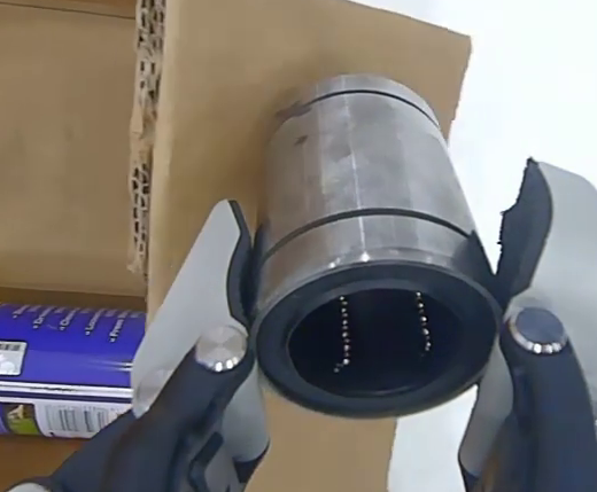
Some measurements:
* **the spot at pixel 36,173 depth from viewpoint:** 0.303 metres
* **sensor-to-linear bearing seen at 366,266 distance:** 0.094 metres
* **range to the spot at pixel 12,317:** 0.289 metres
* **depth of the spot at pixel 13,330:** 0.282 metres
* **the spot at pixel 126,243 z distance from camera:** 0.315 metres
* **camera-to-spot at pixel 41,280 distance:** 0.322 metres
